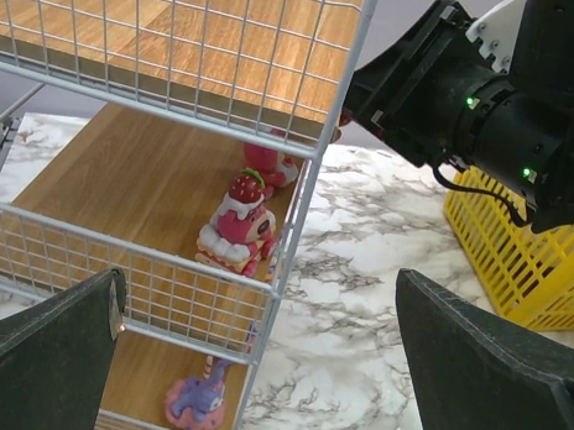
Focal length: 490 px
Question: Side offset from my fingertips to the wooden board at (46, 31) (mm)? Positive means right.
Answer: -90

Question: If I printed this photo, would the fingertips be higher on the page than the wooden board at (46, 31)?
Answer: no

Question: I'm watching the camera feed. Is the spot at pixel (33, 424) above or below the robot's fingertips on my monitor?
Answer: below

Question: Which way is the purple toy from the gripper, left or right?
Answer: left

